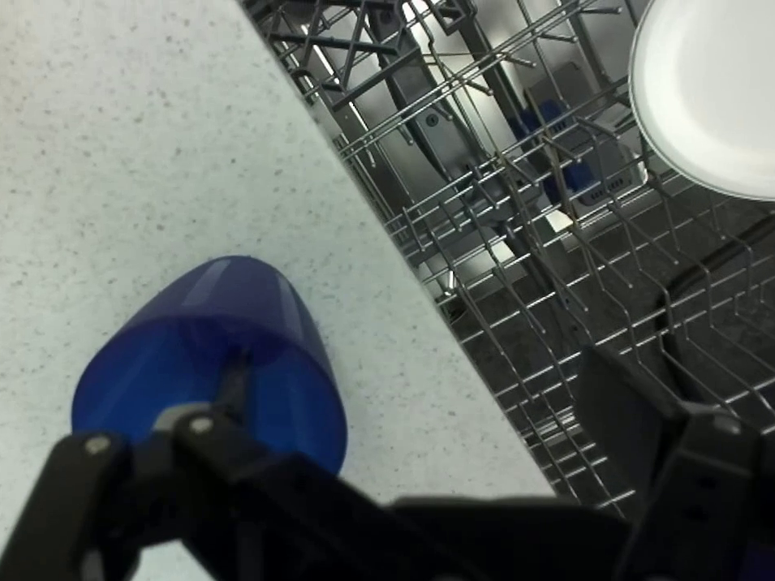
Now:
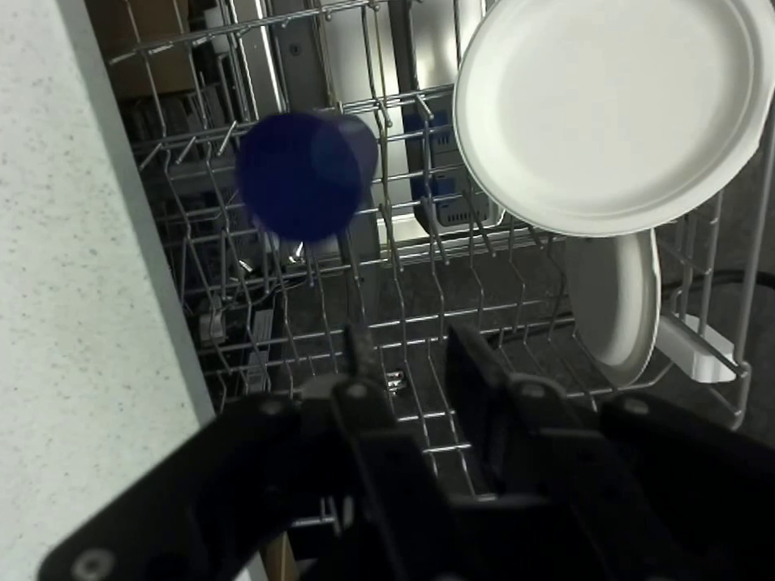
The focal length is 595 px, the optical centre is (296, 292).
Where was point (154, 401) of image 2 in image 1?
hidden
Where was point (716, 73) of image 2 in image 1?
out of view
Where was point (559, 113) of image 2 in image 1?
[758, 83]
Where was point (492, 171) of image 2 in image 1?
[706, 165]
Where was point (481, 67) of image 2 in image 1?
[653, 73]
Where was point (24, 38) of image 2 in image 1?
[361, 264]
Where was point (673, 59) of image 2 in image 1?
out of view
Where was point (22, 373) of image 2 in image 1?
hidden
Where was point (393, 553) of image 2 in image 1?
on the gripper
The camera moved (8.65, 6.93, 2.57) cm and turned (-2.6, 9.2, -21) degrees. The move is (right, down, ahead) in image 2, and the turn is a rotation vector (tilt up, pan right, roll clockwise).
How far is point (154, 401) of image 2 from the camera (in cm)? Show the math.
Match in image 1: hidden, so can't triangulate
Depth ≈ 27.1 cm
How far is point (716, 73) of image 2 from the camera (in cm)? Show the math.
Match in image 1: out of view, so can't triangulate
Depth ≈ 34.6 cm
